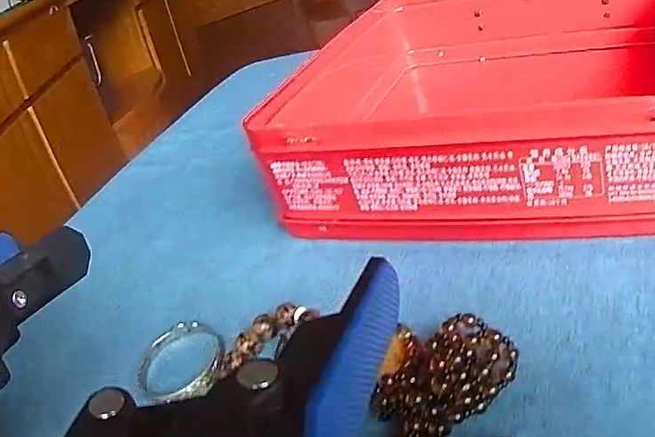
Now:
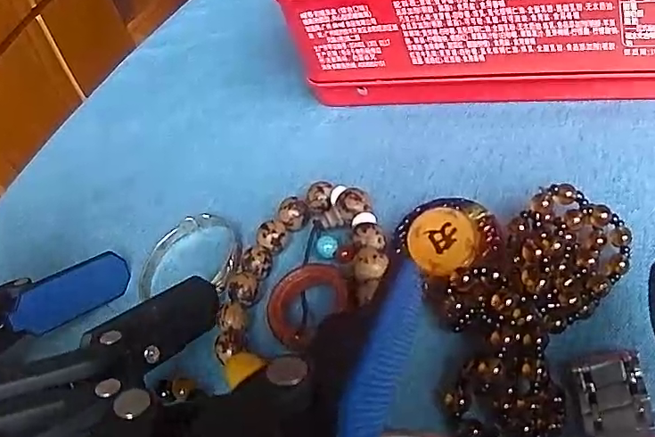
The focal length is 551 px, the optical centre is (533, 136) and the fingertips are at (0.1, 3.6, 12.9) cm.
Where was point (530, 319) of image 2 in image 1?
[435, 413]
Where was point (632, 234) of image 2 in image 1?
[520, 351]
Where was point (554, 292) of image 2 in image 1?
[454, 394]
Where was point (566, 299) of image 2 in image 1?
[462, 399]
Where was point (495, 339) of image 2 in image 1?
[408, 426]
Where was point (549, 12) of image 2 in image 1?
[465, 172]
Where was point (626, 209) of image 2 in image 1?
[520, 332]
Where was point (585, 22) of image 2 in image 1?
[493, 180]
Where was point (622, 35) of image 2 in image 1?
[524, 190]
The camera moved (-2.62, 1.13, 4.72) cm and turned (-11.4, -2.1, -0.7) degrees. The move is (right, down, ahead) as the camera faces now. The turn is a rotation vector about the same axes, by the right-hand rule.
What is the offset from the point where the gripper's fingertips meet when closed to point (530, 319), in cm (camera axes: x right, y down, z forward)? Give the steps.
In image 1: (435, 413)
Lens distortion: too large to triangulate
Depth ~ 12.9 cm
Right of the camera ~ -0.1 cm
Down from the camera ~ 4.5 cm
From the fingertips = (right, down, depth) - fingertips = (-0.1, 4.5, 12.9) - (0.1, 3.6, 12.9) = (-0.2, 0.9, 0.0) cm
Would closing now pinch that exact spot? yes
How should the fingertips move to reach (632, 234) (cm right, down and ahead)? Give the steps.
In image 1: (520, 351)
Lens distortion: small
With the camera's turn undone = (520, 351) rotated by (11.4, 2.1, 0.7) degrees = (539, 232)
Shift in x = 539 - 632 = -93 px
Pixels from centre = 539 - 533 = 6 px
Depth = (focal length * move right - pixels from centre * move ahead) / shift = (551 * (-2.62) - 6 * 4.72) / (-93) = (-1443.62 - 28.32) / (-93) = -1471.94 / (-93) = 15.8 cm
Right of the camera = (x - centre x) * depth / focal length = (632 - 533) * 15.8 / 551 = 2.8 cm
Down from the camera = (y - centre y) * depth / focal length = (234 - 136) * 15.8 / 551 = 2.8 cm
From the fingertips = (right, down, depth) - fingertips = (2.8, 2.8, 15.8) - (0.1, 3.6, 12.9) = (2.7, -0.8, 2.9) cm
Would closing now pinch that exact spot? no
